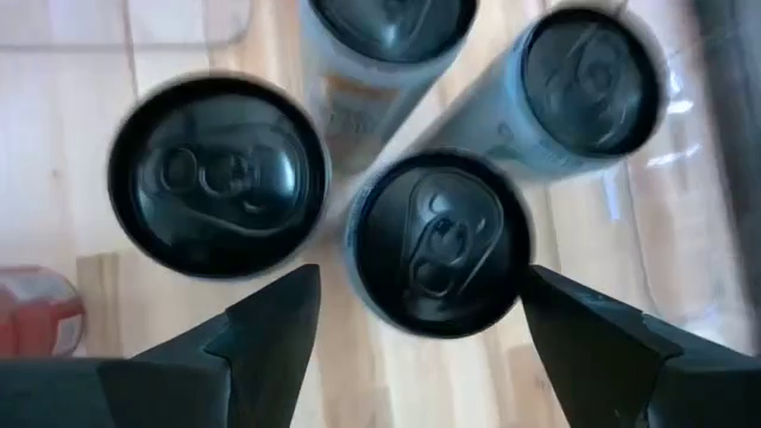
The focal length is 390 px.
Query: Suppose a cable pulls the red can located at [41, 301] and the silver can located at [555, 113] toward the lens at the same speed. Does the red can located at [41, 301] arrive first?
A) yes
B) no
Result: B
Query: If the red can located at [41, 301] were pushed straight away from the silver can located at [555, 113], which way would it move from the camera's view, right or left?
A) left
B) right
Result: A
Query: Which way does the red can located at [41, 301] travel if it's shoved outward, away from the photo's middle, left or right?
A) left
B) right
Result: A
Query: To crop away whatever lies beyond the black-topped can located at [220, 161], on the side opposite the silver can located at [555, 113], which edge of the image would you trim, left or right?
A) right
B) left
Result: B
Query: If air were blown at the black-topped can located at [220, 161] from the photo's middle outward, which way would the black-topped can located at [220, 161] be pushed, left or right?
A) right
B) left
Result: B
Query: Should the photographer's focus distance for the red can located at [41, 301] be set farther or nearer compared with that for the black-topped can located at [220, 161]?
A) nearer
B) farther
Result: B
